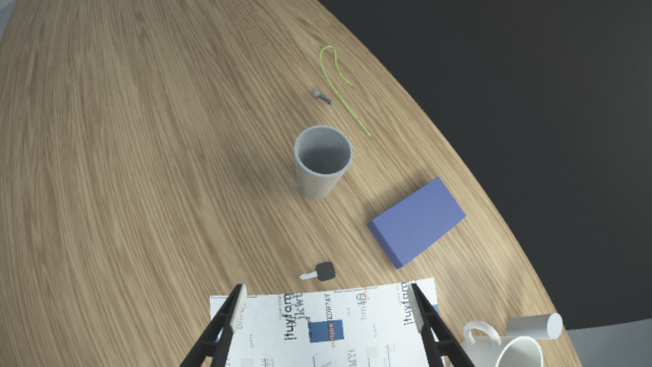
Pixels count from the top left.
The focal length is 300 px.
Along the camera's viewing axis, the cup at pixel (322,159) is 396 millimeters out.
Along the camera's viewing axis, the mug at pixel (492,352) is 272 millimeters out.
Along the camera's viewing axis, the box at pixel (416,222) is 386 millimeters out.
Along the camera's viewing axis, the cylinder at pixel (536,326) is 303 millimeters out.
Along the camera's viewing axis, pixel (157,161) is 391 millimeters out.
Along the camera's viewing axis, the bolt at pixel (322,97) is 468 millimeters out.
